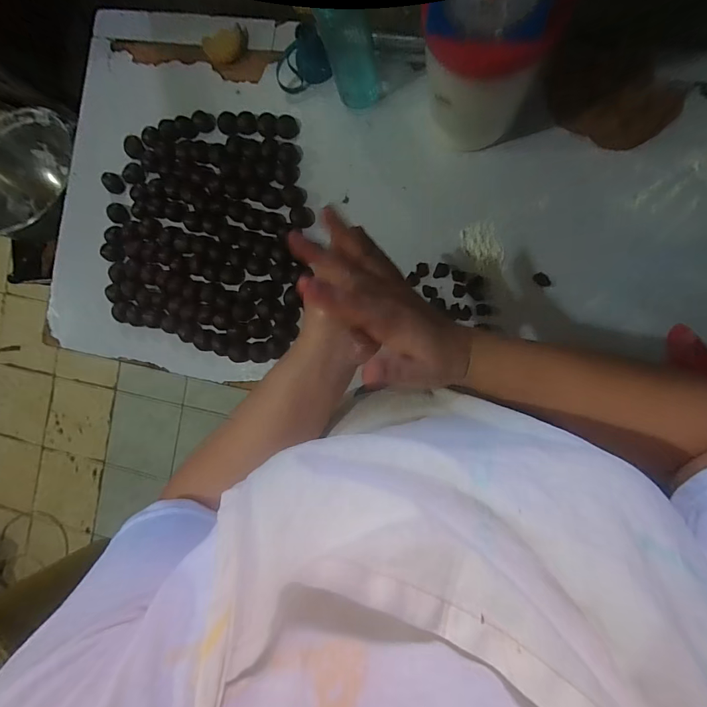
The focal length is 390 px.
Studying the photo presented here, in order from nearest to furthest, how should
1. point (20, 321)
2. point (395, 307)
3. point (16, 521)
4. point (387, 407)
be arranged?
point (395, 307) → point (387, 407) → point (20, 321) → point (16, 521)

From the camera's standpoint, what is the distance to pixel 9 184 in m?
0.900

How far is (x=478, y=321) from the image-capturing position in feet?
2.090

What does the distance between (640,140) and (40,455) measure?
2.342m

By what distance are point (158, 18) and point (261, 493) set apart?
3.026 feet

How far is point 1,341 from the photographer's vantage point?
173.9cm

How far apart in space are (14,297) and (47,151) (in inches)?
44.02

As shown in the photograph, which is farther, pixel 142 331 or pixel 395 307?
pixel 142 331

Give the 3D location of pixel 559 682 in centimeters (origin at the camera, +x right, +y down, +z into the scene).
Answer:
(7.5, 12.0, 14.1)

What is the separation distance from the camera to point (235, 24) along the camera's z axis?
2.250ft

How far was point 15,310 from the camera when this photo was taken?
1694 millimetres

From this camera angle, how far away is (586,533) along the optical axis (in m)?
0.179

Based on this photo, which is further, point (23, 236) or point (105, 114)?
point (23, 236)

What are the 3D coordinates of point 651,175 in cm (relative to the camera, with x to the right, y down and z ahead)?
(44.6, -26.6, 58.4)

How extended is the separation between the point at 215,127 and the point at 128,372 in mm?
1183

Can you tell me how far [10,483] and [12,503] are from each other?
10.9 centimetres

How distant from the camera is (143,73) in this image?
2.375 ft

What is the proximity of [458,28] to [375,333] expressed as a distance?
35.1 cm

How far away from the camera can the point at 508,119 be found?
1.924 feet

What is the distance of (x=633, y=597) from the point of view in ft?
0.510

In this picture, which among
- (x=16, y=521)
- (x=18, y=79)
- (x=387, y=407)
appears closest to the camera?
(x=387, y=407)

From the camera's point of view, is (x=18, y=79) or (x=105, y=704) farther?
(x=18, y=79)

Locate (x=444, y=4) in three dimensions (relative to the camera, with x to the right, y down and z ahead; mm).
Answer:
(93, -355, 398)
